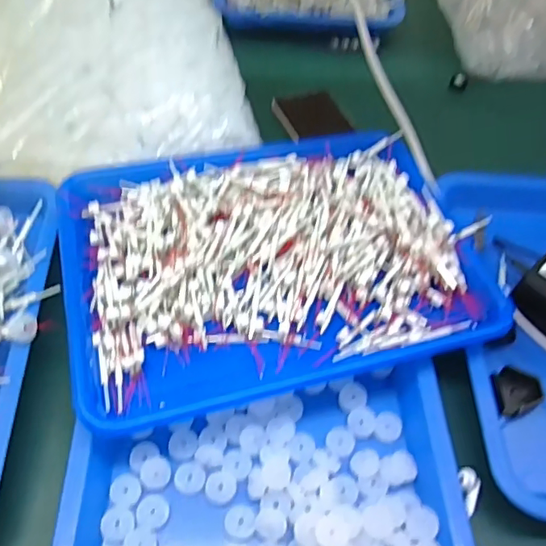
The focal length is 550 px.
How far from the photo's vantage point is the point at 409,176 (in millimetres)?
520

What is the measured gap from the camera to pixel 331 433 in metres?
0.412

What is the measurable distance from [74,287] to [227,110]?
225 mm

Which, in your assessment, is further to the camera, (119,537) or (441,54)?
(441,54)

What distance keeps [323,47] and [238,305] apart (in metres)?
0.461

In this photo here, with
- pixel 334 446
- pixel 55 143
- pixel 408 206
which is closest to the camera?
pixel 334 446

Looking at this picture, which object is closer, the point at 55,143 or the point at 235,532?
the point at 235,532

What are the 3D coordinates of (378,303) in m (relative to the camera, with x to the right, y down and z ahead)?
(0.085, 0.025, 0.438)

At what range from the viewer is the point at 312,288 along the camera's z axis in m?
0.438

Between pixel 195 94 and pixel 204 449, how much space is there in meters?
0.320

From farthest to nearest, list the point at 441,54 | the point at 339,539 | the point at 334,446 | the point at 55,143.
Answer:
the point at 441,54 → the point at 55,143 → the point at 334,446 → the point at 339,539

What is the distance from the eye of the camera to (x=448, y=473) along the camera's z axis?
14.74 inches

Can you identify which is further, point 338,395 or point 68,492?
point 338,395

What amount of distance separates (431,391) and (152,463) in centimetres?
21.2

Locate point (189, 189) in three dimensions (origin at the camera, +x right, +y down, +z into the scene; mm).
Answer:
(-74, -74, 487)

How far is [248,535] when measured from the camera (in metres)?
0.364

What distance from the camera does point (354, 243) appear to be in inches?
18.10

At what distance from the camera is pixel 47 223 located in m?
0.496

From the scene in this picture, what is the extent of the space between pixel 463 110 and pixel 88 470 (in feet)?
2.028

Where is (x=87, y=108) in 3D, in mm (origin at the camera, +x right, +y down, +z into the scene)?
(-185, -164, 544)

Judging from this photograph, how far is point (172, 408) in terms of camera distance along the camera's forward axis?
38.9 centimetres

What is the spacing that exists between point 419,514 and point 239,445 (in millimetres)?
133

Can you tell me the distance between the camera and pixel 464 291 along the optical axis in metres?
0.446
